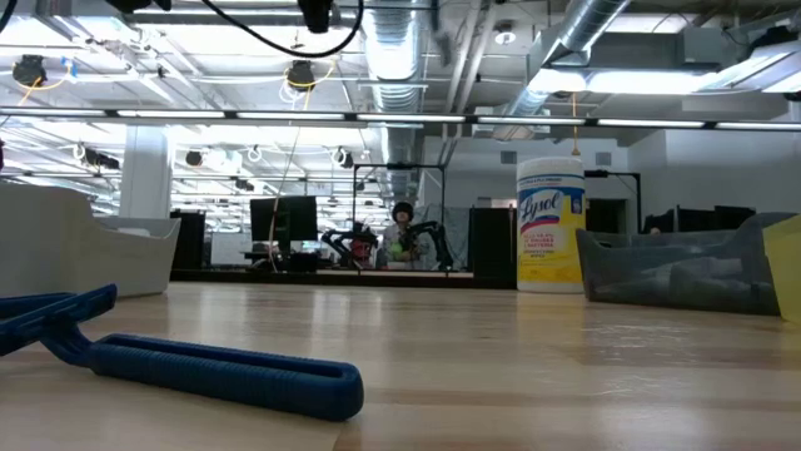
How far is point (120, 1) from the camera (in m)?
0.37
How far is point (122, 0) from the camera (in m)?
0.37
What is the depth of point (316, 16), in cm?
39.2
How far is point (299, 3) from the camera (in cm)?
38.1
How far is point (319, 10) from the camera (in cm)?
38.6
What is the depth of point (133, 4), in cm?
37.7
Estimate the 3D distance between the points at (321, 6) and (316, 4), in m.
0.005
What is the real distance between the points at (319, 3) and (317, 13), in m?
0.01
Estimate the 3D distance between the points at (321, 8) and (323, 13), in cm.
0.6
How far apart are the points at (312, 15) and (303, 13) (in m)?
0.009
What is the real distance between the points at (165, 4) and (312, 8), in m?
0.13
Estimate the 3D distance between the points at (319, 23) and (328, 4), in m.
0.03
